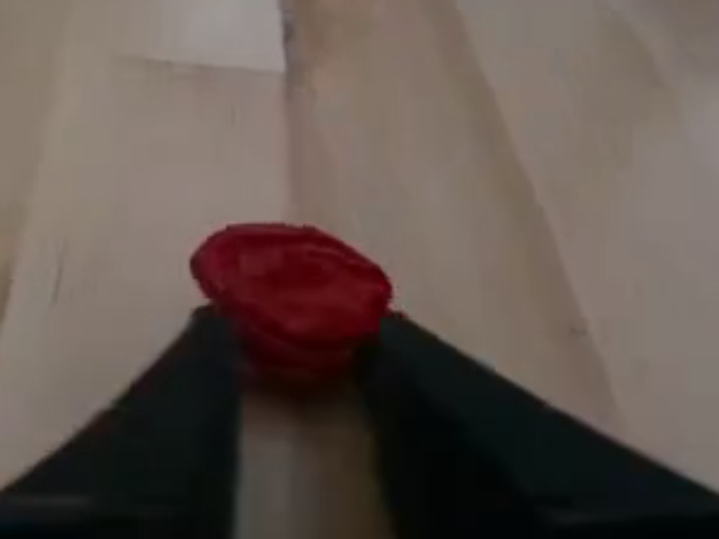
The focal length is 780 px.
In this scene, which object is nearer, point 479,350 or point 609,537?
point 609,537

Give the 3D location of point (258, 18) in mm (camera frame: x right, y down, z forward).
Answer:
(-24, -60, 181)

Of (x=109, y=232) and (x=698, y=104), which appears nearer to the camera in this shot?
(x=109, y=232)

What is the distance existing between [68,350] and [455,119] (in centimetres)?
9.9

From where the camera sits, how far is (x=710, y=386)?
135 millimetres

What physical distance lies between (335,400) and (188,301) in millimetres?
27

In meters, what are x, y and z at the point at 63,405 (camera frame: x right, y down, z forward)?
(-0.040, 0.019, 0.102)

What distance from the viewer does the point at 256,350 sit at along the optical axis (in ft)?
0.352

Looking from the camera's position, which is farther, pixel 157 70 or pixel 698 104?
pixel 698 104

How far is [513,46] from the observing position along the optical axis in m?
0.198

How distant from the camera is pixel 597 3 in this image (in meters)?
0.224

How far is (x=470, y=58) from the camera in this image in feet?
0.623

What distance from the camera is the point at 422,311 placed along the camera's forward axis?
0.131 metres

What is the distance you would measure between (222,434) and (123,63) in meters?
0.106

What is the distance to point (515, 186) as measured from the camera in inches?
6.29

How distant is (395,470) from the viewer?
0.095m

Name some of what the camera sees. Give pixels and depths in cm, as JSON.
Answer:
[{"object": "small red toy fruit", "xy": [289, 289], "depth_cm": 11.0}]

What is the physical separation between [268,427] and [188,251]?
0.034m
